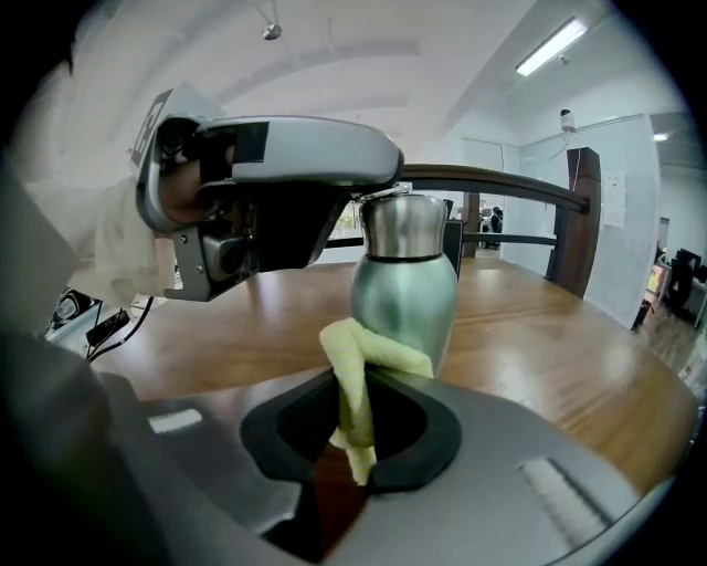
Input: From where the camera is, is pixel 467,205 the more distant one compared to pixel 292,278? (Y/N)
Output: Y
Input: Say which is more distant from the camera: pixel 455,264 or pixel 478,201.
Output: pixel 478,201
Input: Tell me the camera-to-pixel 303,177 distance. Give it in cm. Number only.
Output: 8.4
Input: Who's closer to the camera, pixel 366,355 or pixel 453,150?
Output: pixel 366,355
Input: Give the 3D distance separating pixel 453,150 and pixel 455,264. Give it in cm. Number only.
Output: 348.2
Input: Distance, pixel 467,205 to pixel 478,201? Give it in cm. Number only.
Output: 14.6
